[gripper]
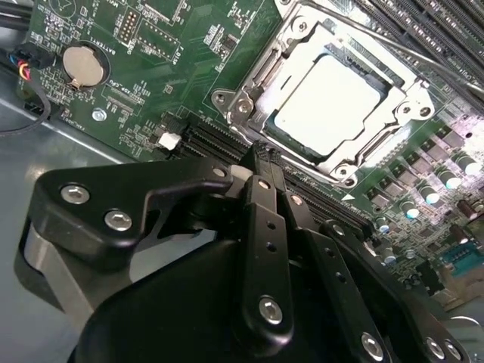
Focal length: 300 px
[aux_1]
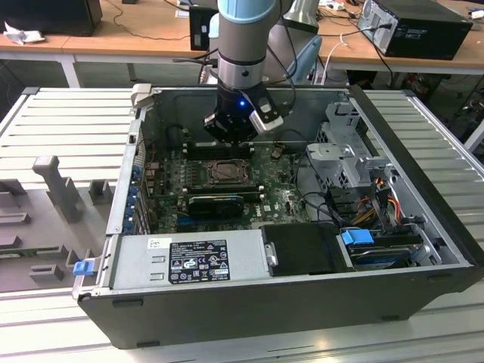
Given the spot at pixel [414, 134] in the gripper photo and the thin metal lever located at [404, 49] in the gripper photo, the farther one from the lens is the spot at pixel [414, 134] in the gripper photo.
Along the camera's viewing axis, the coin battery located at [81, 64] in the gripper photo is 5.8 in out.
